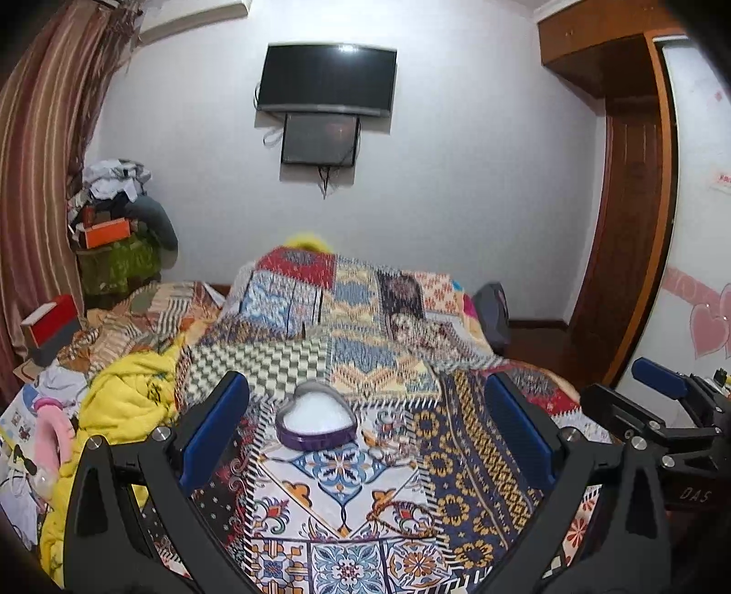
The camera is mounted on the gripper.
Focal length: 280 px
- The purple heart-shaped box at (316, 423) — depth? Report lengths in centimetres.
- 32.1 cm
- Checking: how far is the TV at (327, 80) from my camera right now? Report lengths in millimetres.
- 1171 mm
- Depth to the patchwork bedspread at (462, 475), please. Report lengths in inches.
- 11.3 in
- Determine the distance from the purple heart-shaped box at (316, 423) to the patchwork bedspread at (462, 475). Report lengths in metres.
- 0.199 m
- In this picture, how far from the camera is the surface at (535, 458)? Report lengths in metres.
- 0.065 m
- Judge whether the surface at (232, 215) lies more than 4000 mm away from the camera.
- No
